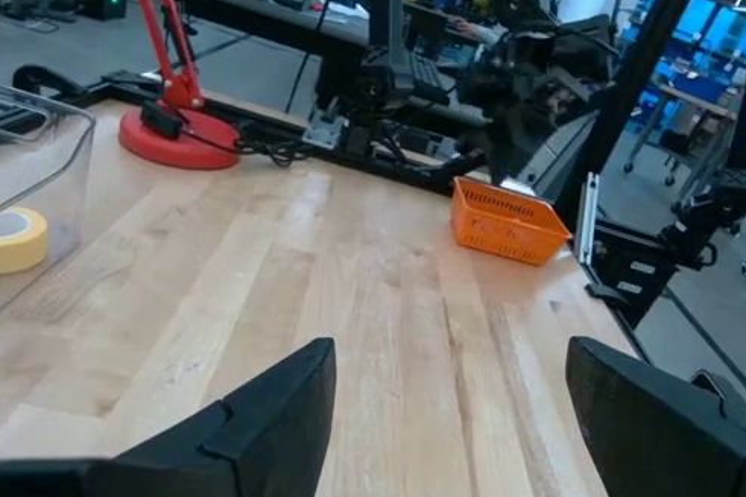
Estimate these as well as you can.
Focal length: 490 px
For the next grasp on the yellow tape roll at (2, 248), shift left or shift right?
Left.

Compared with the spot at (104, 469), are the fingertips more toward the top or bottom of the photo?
Top.

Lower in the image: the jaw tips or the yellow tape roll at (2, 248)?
The jaw tips.

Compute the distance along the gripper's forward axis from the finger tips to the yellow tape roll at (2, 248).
9.3 in.

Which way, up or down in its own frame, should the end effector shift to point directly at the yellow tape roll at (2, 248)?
Down.

